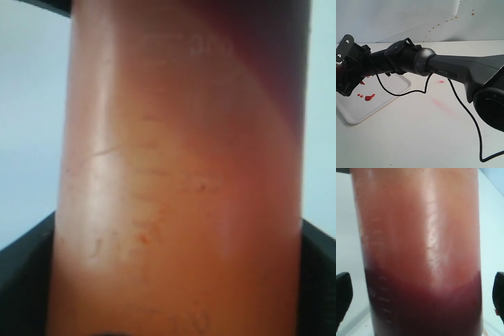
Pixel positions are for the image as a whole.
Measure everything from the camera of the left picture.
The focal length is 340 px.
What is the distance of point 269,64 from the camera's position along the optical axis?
0.266ft

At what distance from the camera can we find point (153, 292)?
79 millimetres

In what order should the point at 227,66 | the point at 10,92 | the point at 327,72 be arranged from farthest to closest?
the point at 10,92 → the point at 327,72 → the point at 227,66

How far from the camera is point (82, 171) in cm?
8.5

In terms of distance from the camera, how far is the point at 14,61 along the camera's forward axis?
407 mm

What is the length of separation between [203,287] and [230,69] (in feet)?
0.16

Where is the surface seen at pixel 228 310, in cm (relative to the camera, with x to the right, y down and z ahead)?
(1.4, 3.2, 8.1)

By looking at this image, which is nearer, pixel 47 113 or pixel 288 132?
pixel 288 132

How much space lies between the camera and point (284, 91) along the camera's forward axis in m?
0.08

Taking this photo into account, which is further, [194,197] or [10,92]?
[10,92]

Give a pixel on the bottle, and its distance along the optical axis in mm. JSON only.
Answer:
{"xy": [180, 175], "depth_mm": 78}

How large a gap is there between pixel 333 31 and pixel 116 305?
282 millimetres

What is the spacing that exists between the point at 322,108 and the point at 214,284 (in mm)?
328

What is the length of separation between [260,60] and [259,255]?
4.6 cm

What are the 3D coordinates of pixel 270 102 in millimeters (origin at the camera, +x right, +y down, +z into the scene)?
(24, -16, 82)

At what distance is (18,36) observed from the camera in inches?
15.98

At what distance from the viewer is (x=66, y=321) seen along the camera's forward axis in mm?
88

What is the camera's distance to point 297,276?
0.316 feet
